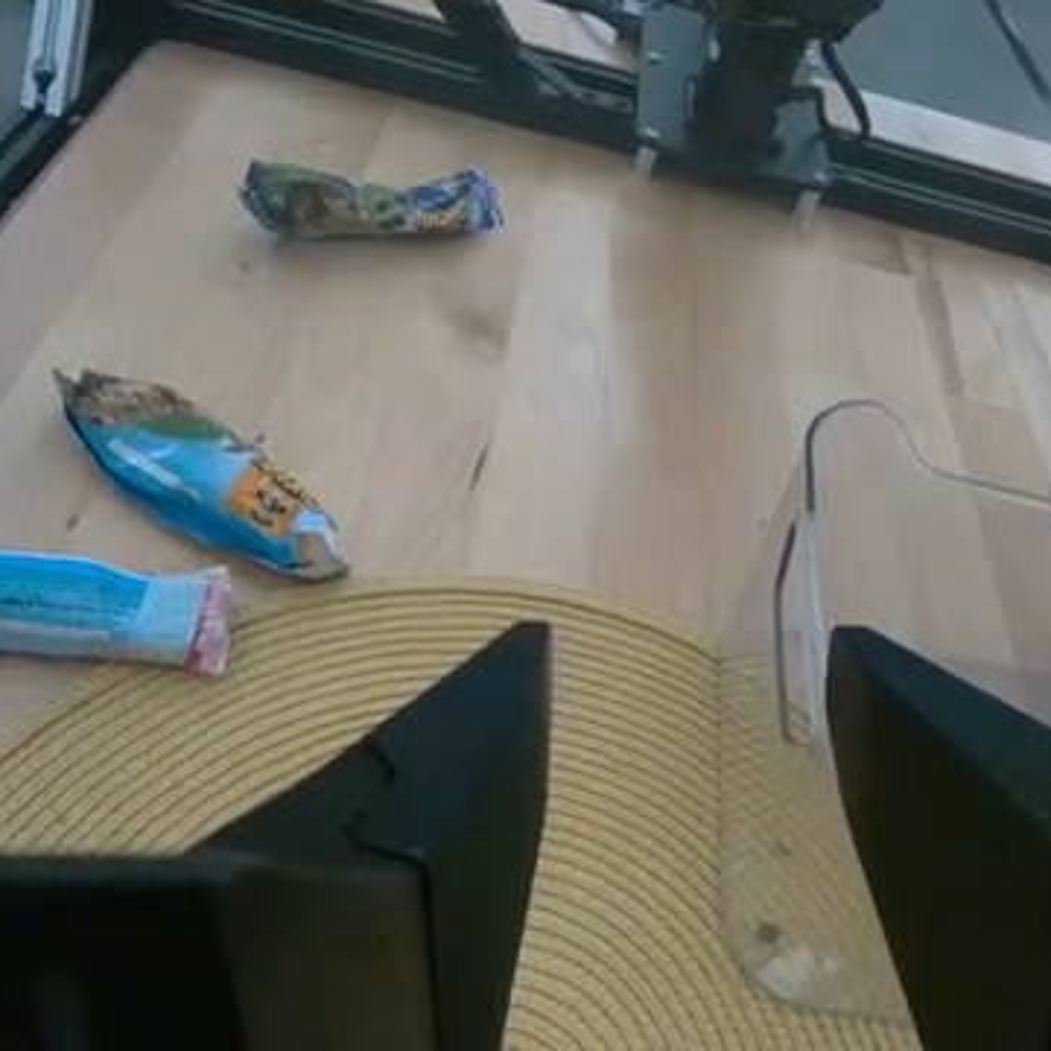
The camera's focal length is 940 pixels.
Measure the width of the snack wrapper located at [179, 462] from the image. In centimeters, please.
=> Approximately 3.9 centimeters.
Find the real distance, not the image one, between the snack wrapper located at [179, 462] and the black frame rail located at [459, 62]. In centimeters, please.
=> That's roughly 35.9 centimeters.
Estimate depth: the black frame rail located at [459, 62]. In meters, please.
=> I'd estimate 0.575 meters.
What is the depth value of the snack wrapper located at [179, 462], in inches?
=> Roughly 13.2 inches from the viewpoint.
